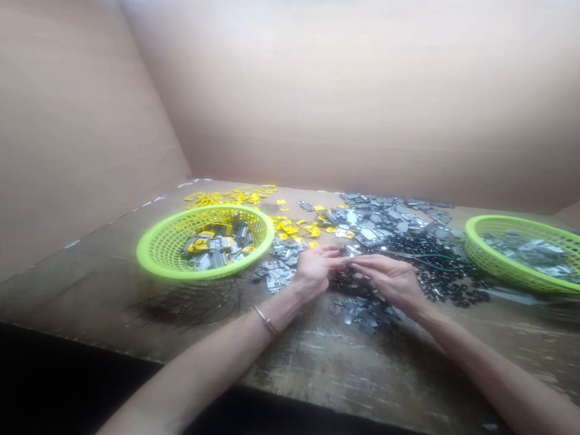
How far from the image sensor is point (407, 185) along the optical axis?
0.60 metres

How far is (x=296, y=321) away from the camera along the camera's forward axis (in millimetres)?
290

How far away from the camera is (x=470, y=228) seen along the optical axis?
0.37 metres

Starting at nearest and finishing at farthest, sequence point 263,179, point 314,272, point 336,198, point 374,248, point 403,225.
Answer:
1. point 314,272
2. point 374,248
3. point 403,225
4. point 336,198
5. point 263,179

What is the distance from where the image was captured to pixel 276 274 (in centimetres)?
35.2

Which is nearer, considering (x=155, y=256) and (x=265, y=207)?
(x=155, y=256)

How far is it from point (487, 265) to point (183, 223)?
0.61m

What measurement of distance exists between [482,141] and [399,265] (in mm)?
665

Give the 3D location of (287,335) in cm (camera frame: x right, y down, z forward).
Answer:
(-0.3, 22.1, 27.2)

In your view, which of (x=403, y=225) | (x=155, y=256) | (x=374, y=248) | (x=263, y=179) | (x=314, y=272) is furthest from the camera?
(x=263, y=179)

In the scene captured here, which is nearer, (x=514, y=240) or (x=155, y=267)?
(x=155, y=267)

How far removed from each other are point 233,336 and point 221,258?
0.17 metres

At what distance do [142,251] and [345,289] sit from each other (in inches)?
13.74

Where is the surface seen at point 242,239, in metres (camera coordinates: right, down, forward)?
(-0.101, 0.063, 0.413)

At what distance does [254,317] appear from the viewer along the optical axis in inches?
9.32

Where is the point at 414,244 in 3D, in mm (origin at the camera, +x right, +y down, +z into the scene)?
(278, 81, 415)

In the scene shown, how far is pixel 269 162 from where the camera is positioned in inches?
25.45

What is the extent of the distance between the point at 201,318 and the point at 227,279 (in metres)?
0.08

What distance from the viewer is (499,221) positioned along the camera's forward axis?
1.408 feet

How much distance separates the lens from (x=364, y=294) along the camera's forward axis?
12.65 inches

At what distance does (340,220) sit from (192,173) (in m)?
0.59

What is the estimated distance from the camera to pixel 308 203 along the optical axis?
57.9 cm
